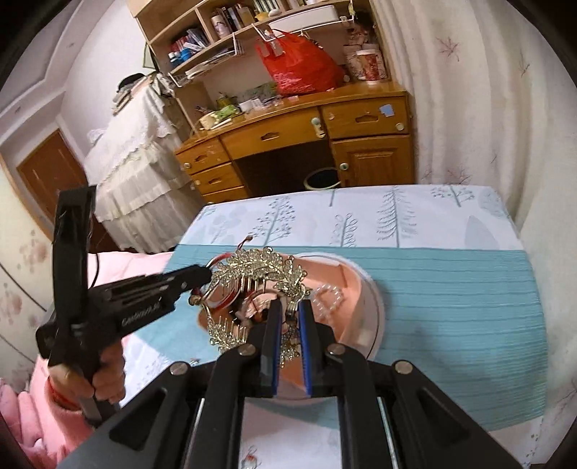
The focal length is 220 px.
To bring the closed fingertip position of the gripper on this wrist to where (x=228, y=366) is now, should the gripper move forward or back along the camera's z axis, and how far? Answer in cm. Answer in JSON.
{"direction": "back", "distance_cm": 6.3}

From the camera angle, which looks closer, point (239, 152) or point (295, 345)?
point (295, 345)

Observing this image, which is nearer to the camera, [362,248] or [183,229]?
[362,248]

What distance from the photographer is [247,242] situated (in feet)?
1.262

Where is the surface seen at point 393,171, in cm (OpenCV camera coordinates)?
(44.9, -33.3, 84.0)

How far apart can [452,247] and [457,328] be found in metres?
0.113

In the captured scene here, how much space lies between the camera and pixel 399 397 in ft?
0.167

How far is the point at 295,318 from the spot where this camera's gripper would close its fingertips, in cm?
1.1

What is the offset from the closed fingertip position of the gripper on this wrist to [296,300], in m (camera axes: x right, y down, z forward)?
(0.003, -0.002, 0.013)

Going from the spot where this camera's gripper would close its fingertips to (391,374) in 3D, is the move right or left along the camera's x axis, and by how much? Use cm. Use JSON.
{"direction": "right", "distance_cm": 3.5}

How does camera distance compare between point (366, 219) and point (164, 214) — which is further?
point (164, 214)

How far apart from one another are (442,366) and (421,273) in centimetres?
11.7

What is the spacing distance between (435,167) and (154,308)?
26.01 inches

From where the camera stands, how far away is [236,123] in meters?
0.872

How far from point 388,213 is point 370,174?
66.2cm

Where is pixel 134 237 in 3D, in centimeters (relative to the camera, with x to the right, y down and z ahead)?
(-140.3, -9.9, 164.5)

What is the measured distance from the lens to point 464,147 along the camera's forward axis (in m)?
0.369

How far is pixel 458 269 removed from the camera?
216 millimetres

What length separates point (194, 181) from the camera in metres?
1.178

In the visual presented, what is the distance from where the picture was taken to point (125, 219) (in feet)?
4.860

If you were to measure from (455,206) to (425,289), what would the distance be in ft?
0.542

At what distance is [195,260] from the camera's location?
407mm

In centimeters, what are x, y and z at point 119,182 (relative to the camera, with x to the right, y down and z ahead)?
(-126.3, -49.0, 122.4)

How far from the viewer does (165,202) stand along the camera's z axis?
1.222m

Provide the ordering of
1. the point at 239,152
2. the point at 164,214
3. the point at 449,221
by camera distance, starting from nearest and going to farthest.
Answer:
the point at 449,221, the point at 239,152, the point at 164,214

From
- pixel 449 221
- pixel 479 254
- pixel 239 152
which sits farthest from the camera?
pixel 239 152

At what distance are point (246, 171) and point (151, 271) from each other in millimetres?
718
